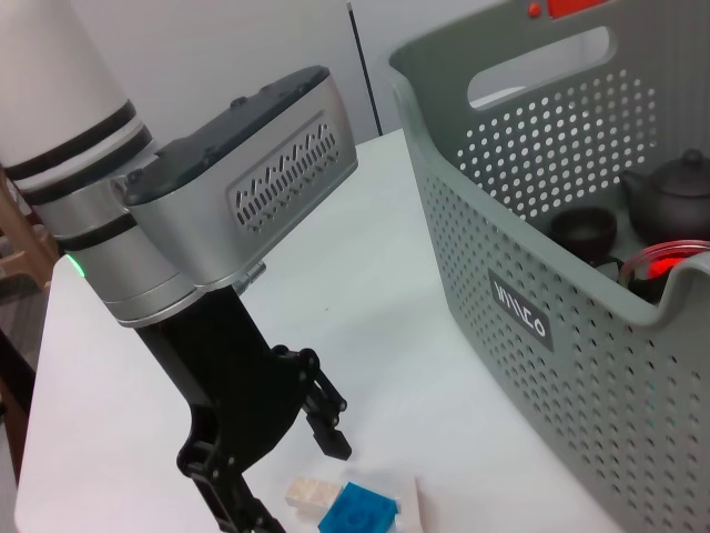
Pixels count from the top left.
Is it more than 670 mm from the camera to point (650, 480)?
No.
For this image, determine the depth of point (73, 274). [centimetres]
Approximately 70.4 cm.
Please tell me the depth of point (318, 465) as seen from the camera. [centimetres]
Approximately 40.9 cm.
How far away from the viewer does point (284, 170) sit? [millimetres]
Approximately 250 mm.
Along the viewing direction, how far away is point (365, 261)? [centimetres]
Approximately 58.0 cm.
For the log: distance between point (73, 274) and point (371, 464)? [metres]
Approximately 0.445 m.
